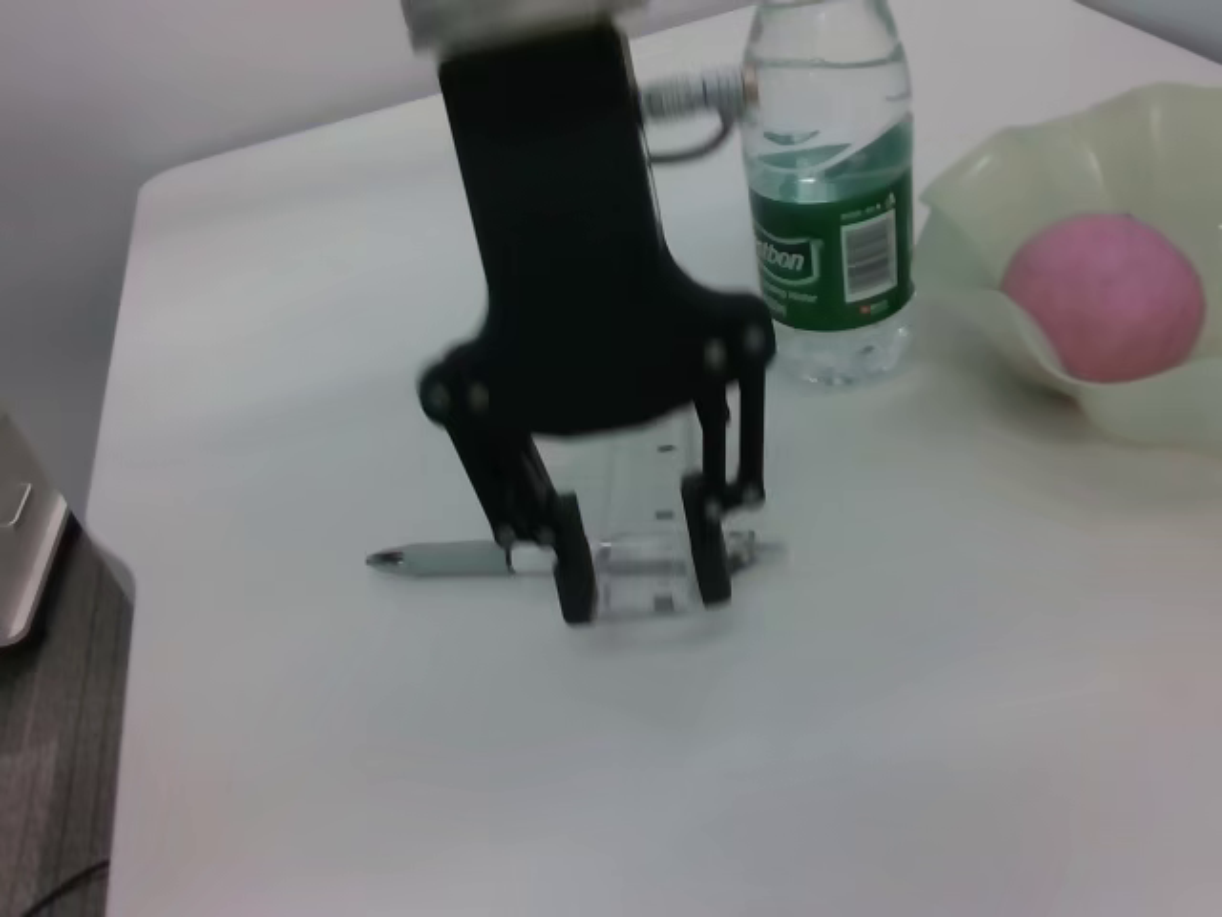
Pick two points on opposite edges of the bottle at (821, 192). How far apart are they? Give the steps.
True size ≈ 5.6 cm
Edge pixels: (751, 192), (911, 192)
Size in pixels = 911 - 751 = 160 px
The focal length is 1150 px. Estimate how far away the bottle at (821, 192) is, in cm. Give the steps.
Distance from the camera = focal length × true size / size in pixels = 1150 × 5.6 / 160 = 40.2 cm
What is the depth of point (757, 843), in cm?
30.3
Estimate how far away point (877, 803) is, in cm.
30.7
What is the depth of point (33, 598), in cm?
157.5
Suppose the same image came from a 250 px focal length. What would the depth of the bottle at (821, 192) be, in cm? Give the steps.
Distance from the camera = focal length × true size / size in pixels = 250 × 5.6 / 160 = 8.8 cm
